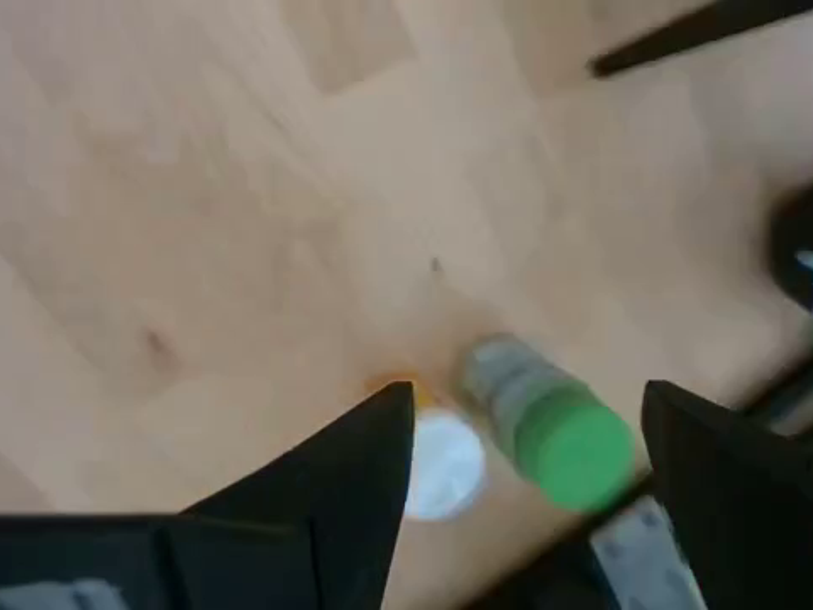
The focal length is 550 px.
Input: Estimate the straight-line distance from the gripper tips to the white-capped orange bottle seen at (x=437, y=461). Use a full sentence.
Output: The white-capped orange bottle seen at (x=437, y=461) lies roughly 12.7 cm from the fingertips.
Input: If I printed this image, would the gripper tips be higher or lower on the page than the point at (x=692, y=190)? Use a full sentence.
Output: In the image, the gripper tips appear lower than the point at (x=692, y=190).
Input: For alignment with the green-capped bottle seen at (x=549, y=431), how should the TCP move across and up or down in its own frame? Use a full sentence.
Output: The alignment correction needed for the green-capped bottle seen at (x=549, y=431) in the gripper frame is 1.8 cm right and 6.1 cm down.
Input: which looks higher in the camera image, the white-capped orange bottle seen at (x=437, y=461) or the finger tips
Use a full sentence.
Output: In the camera image, the finger tips appear higher than the white-capped orange bottle seen at (x=437, y=461).
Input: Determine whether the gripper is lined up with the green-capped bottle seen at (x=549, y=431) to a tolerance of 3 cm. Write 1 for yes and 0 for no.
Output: 0
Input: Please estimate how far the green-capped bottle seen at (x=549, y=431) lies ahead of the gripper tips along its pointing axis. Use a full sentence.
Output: Along the tool axis, the green-capped bottle seen at (x=549, y=431) sits beyond the tool tip by 8.2 cm.
